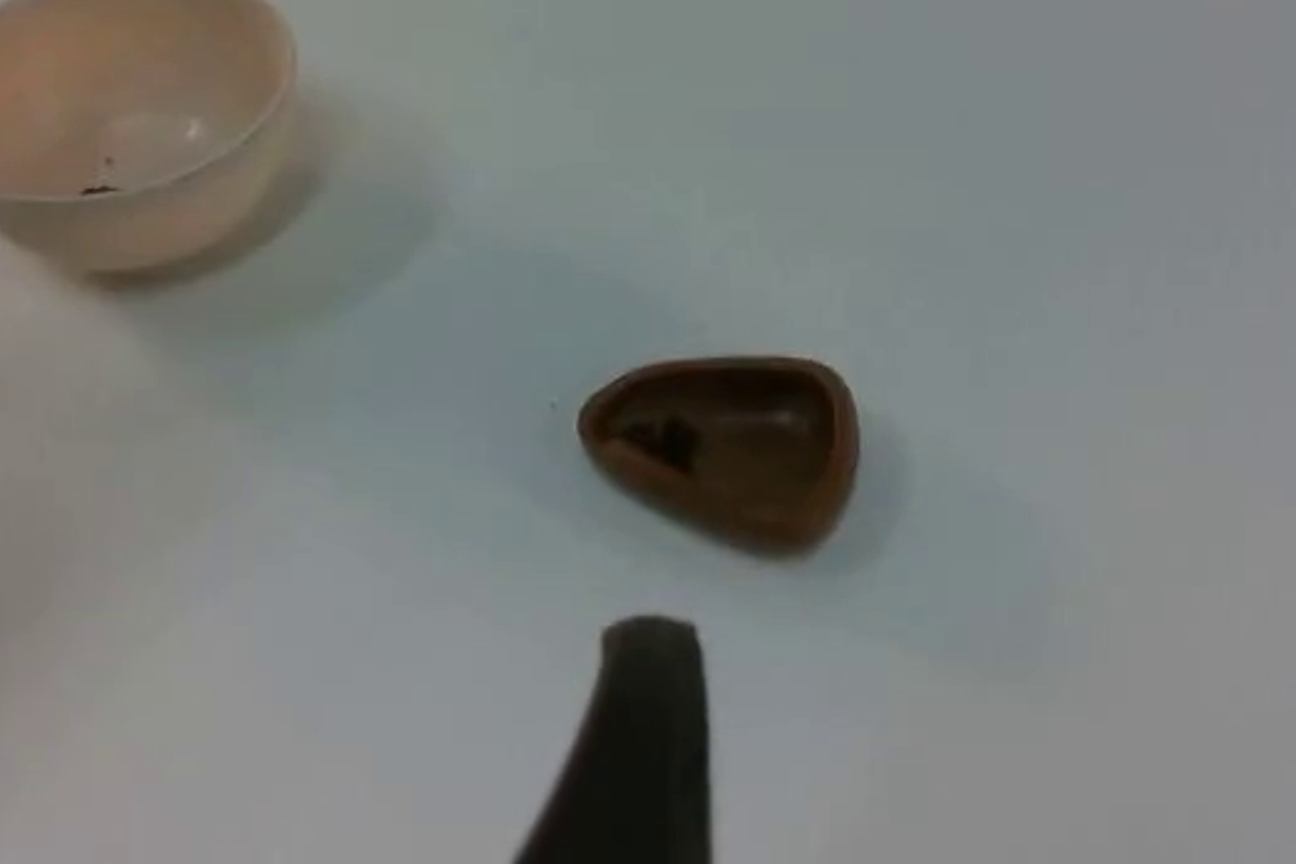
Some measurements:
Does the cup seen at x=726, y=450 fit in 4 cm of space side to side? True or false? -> False.
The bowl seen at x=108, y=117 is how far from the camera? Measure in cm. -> Around 65.5 cm.
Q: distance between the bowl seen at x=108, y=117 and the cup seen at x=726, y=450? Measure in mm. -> Around 314 mm.
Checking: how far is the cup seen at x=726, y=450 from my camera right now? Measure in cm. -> Around 52.3 cm.
